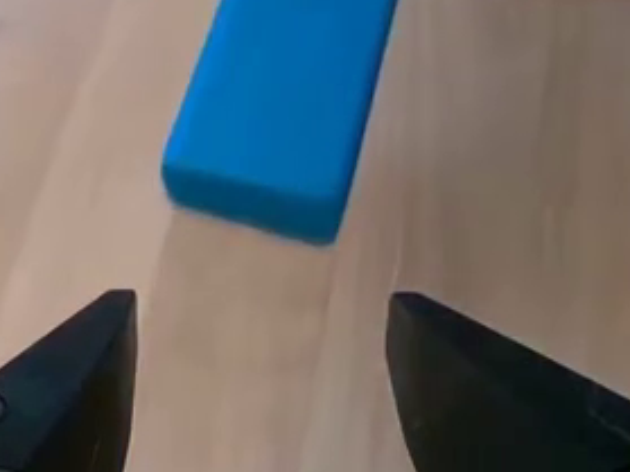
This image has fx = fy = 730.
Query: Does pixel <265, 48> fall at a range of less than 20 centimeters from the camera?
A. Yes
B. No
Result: A
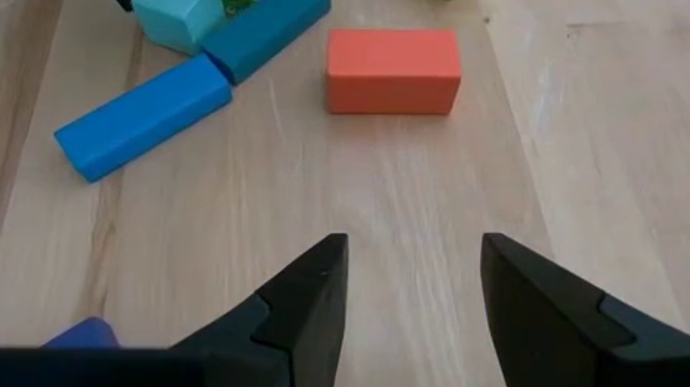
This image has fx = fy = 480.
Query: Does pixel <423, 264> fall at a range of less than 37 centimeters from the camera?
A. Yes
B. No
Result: A
